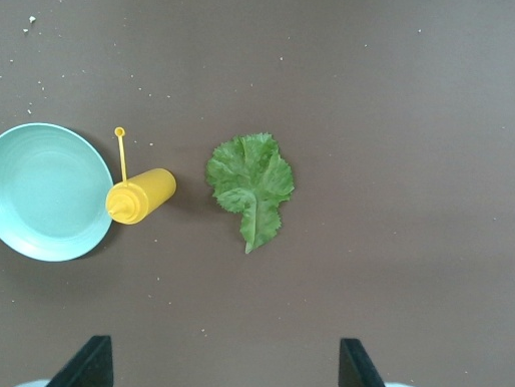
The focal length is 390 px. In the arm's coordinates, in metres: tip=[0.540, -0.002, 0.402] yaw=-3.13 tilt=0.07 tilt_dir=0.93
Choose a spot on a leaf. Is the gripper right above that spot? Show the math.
Leaf: pixel (248, 174)
Going straight down, the gripper lands at: (256, 202)
Error right in the picture ≈ -0.010 m
Error up in the picture ≈ 0.038 m
Picture right, in the arm's axes = (cos(yaw), sin(yaw)) = (cos(-3.13), sin(-3.13)) = (-1.000, -0.012)
Picture up, in the arm's axes = (-sin(yaw), cos(yaw)) = (0.012, -1.000)
Move = error right × picture right + error up × picture up = -0.010 × (-1.000, -0.012) + 0.038 × (0.012, -1.000) = (0.010, -0.038) m
Target = tip + move = (0.540, -0.002) + (0.010, -0.038) = (0.550, -0.040) m
Distance to move = √(0.010² + (-0.038)²) = 0.039 m
Lined up (within 0.02 m)? 0.039 ≥ 0.02, so no
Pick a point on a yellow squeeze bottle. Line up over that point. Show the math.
Yellow squeeze bottle: pixel (133, 199)
Going straight down, the gripper lands at: (256, 202)
Error right in the picture ≈ -0.126 m
Error up in the picture ≈ 0.025 m
Picture right, in the arm's axes = (cos(yaw), sin(yaw)) = (cos(-3.13), sin(-3.13)) = (-1.000, -0.012)
Picture up, in the arm's axes = (-sin(yaw), cos(yaw)) = (0.012, -1.000)
Move = error right × picture right + error up × picture up = -0.126 × (-1.000, -0.012) + 0.025 × (0.012, -1.000) = (0.126, -0.023) m
Target = tip + move = (0.540, -0.002) + (0.126, -0.023) = (0.666, -0.025) m
Distance to move = √(0.126² + (-0.023)²) = 0.128 m
Lined up before the move (within 0.02 m)? 0.128 ≥ 0.02, so no
